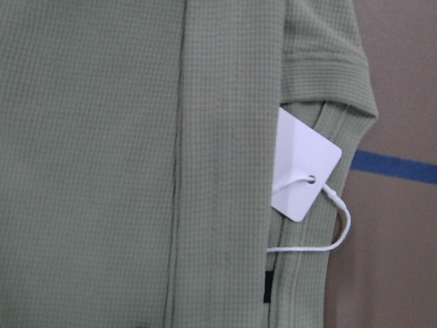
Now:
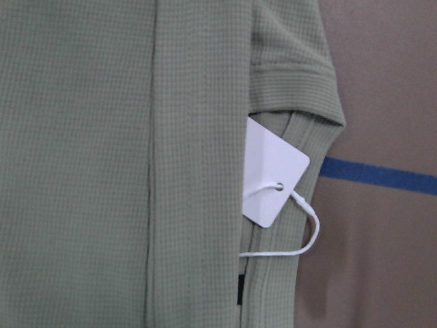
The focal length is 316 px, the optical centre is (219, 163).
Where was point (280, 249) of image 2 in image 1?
[310, 246]
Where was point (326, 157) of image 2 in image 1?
[358, 150]
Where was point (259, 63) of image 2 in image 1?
[291, 52]
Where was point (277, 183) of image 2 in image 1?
[309, 176]
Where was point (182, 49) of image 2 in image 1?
[212, 35]
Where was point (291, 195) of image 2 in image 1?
[322, 189]
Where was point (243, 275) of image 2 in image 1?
[272, 271]
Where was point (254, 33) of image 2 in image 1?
[286, 21]
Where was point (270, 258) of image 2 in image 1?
[300, 254]
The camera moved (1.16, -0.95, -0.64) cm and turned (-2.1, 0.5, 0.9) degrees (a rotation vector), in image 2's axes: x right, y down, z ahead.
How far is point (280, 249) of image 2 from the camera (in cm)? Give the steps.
Match in image 1: (310, 246)
Lens distortion: small
Without the rotation = (310, 246) rotated by (2.1, -0.5, -0.9) degrees = (307, 232)
Shift in x = 307 - 280 = 27 px
Pixels from centre = 307 - 219 = 88 px
Depth = (focal length · move right - pixels from centre · move ahead) / shift = (316 · 1.16 - 88 · (-0.64)) / 27 = (366.56 - (-56.32)) / 27 = 422.88 / 27 = 15.7 cm
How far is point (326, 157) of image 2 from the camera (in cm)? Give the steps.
Match in image 1: (358, 150)
Lens distortion: small
Without the rotation = (358, 150) rotated by (2.1, -0.5, -0.9) degrees = (355, 136)
Shift in x = 355 - 326 = 29 px
Pixels from centre = 355 - 219 = 136 px
Depth = (focal length · move right - pixels from centre · move ahead) / shift = (316 · 1.16 - 136 · (-0.64)) / 29 = (366.56 - (-87.04)) / 29 = 453.6 / 29 = 15.6 cm
